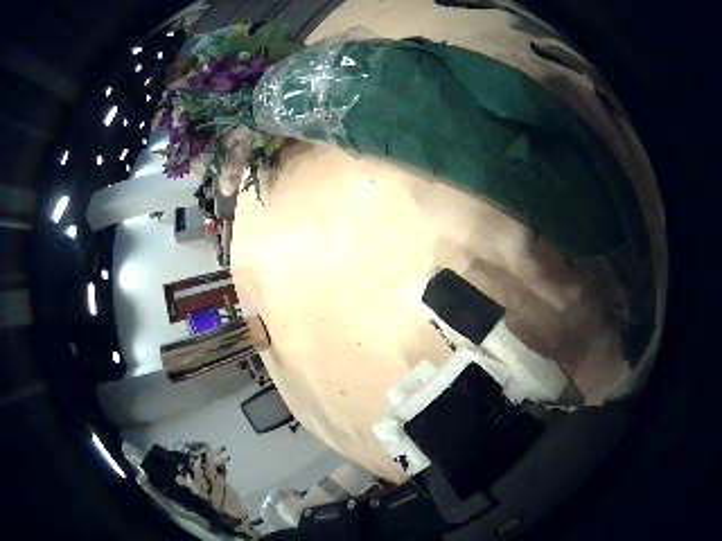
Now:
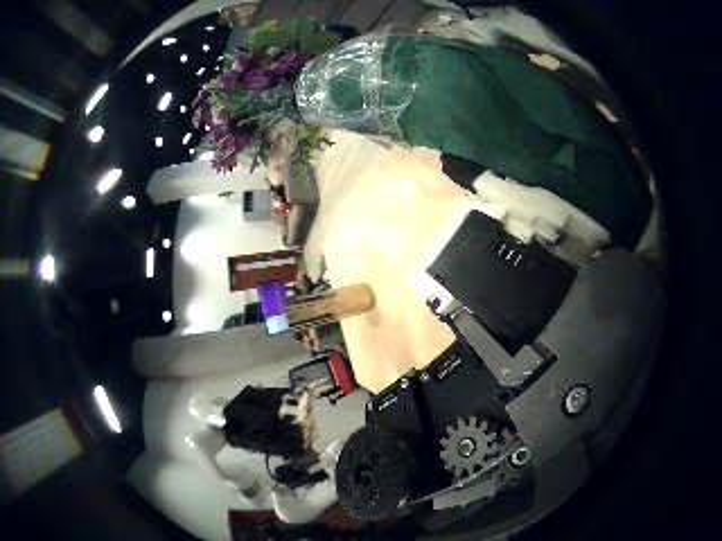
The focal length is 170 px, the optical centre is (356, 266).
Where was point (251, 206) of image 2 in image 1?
[183, 224]
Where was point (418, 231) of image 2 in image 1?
[275, 243]
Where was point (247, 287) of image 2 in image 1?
[185, 317]
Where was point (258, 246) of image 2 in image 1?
[192, 269]
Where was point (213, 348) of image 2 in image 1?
[165, 388]
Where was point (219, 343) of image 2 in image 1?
[170, 383]
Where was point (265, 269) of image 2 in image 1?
[201, 295]
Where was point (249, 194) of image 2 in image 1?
[181, 212]
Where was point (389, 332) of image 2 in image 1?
[290, 374]
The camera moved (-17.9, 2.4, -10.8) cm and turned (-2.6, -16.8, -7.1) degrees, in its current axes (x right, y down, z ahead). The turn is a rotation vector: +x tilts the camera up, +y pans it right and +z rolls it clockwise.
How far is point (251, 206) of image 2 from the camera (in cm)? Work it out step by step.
In image 1: (183, 224)
Lens distortion: too large to triangulate
Depth by eye ≈ 355.3 cm
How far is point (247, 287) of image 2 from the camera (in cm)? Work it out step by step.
In image 1: (185, 317)
Lens distortion: too large to triangulate
Depth by eye ≈ 353.3 cm
